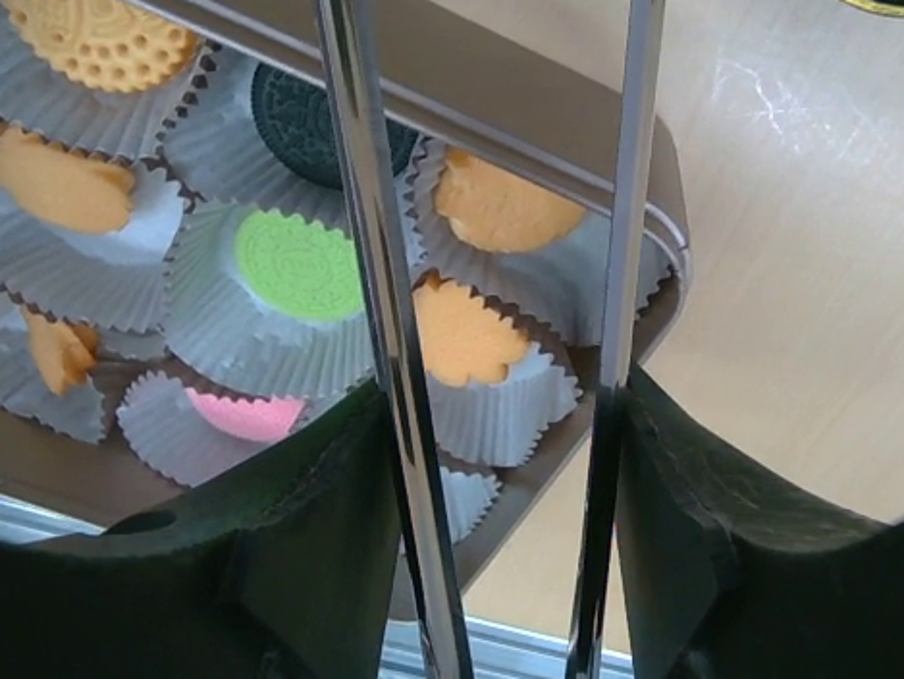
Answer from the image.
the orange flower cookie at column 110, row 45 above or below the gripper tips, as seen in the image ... above
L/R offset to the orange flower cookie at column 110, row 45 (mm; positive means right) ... -102
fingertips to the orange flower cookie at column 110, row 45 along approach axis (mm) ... 88
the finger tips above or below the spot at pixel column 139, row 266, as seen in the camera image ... below
